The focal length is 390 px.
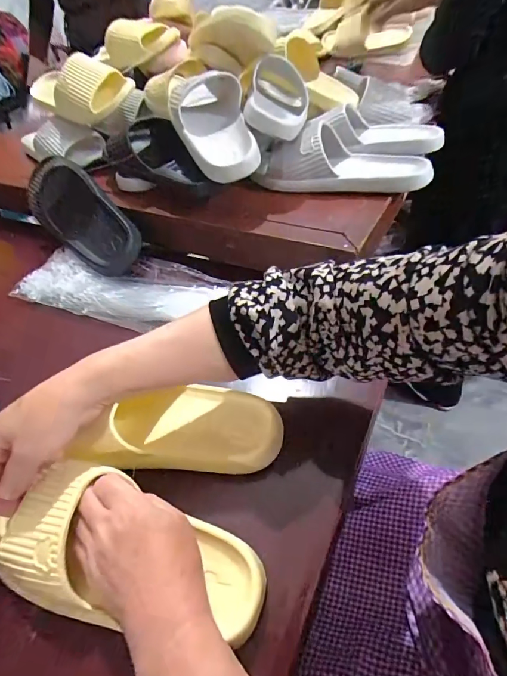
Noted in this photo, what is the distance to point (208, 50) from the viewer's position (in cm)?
66.0

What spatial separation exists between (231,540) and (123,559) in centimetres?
9.1

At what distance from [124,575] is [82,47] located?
210.6 cm

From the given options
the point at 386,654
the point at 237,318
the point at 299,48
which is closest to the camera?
the point at 237,318

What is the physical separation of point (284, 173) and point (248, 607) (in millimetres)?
533

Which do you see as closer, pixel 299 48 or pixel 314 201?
pixel 314 201

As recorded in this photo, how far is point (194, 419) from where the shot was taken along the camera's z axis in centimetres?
40.6

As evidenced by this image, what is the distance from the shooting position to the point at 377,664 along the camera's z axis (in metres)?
0.435

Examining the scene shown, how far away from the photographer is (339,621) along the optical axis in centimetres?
47.3

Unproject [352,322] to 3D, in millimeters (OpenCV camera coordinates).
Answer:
(77, -12, 300)

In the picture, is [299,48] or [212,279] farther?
[299,48]

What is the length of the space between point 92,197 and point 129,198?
6.5 centimetres

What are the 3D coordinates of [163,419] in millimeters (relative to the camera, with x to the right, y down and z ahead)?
(-95, 86, 410)

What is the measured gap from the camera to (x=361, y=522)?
54.8 cm

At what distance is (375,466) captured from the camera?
2.065 feet

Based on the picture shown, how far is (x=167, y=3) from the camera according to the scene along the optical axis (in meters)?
0.832

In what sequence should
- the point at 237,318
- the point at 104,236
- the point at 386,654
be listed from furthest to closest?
the point at 104,236 > the point at 386,654 > the point at 237,318

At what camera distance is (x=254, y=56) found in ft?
2.094

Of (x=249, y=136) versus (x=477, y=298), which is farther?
(x=249, y=136)

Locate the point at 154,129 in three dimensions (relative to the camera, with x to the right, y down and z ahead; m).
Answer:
(-0.172, -0.364, 0.677)

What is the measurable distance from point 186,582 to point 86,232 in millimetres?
514

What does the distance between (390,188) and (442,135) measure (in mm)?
204

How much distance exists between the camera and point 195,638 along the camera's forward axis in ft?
0.771
